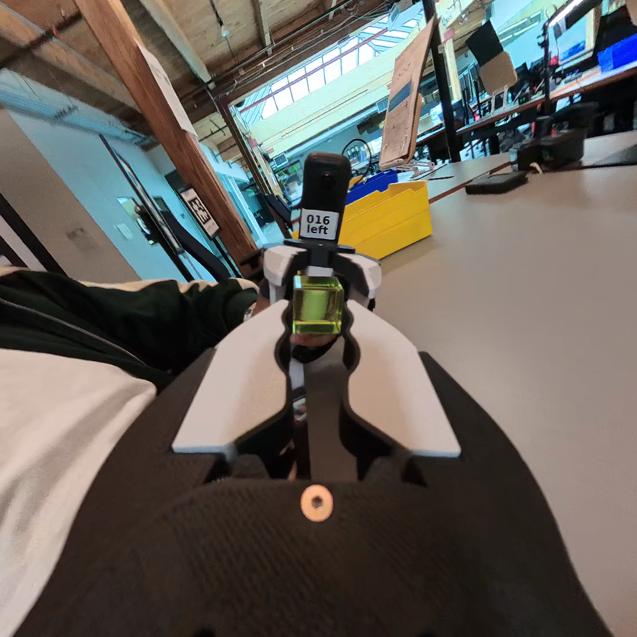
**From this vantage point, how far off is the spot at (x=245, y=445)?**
6 cm

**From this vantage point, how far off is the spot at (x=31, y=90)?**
305 cm

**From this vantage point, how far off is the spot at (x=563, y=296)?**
26 cm

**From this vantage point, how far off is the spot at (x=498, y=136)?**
289 cm

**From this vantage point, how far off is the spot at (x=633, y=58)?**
142 cm

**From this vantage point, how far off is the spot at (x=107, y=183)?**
388 cm

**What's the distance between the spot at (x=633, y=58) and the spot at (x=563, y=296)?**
229 cm

